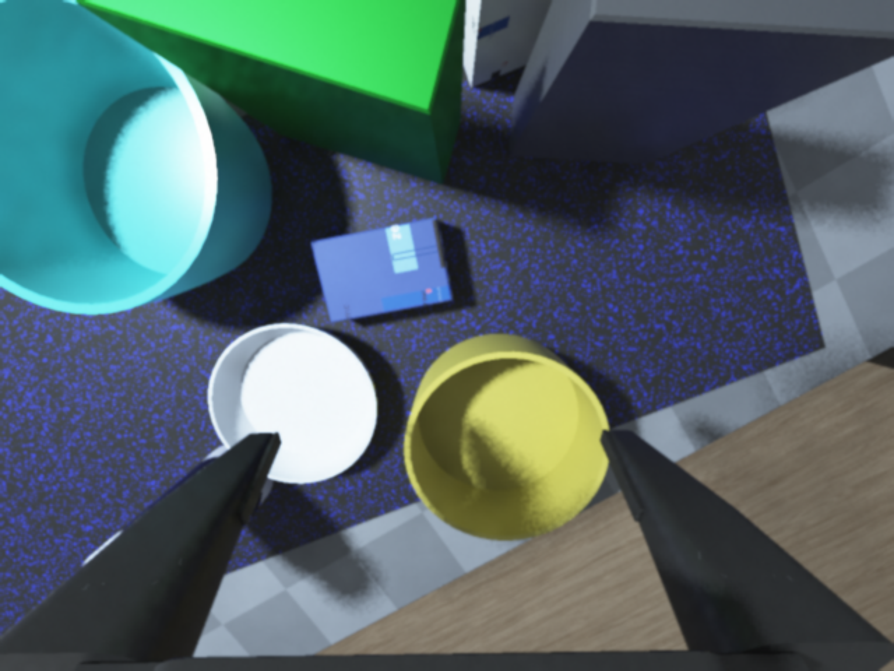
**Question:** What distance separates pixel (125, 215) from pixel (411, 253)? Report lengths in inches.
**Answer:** about 6.1 inches

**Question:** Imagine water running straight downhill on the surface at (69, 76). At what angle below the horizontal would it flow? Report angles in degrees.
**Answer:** about 82°

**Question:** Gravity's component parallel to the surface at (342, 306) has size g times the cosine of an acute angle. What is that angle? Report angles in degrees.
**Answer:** about 90°

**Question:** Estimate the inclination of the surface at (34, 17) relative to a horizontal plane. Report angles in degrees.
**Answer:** about 86°

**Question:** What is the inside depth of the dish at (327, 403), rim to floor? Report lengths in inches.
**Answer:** about 0.7 inches

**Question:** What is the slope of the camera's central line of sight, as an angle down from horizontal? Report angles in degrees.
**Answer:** about 78°

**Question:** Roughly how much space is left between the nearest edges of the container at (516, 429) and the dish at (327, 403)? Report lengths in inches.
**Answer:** about 0.7 inches

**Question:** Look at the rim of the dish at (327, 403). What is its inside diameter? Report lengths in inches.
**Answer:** about 3.4 inches

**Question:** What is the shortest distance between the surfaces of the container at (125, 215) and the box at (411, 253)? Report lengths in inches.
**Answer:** about 1.1 inches

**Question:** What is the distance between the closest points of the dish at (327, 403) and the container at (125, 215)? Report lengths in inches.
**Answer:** about 1.2 inches

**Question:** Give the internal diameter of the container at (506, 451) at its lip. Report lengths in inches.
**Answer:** about 3.7 inches

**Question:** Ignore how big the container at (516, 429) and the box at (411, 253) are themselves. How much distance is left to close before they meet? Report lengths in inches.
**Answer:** about 1.0 inches

